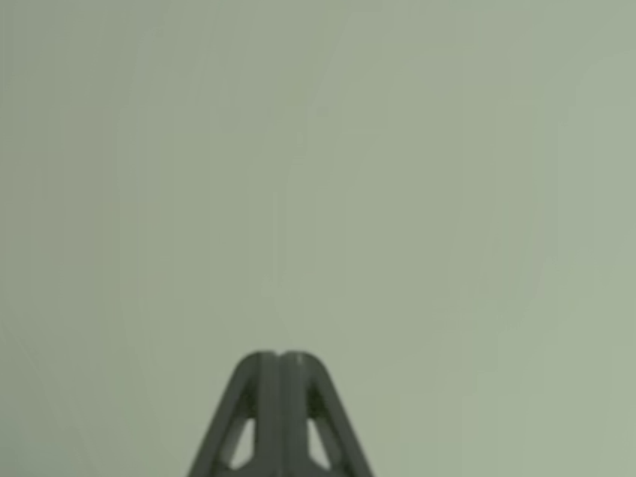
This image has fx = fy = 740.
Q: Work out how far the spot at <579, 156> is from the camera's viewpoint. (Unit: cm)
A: 64.6
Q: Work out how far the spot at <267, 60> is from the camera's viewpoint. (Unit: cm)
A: 62.1
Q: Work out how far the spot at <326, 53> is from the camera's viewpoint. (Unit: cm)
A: 61.7
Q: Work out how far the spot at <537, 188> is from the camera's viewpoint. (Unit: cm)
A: 66.2
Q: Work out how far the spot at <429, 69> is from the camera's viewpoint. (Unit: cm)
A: 61.9
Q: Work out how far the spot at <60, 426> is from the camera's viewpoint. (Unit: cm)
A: 80.6
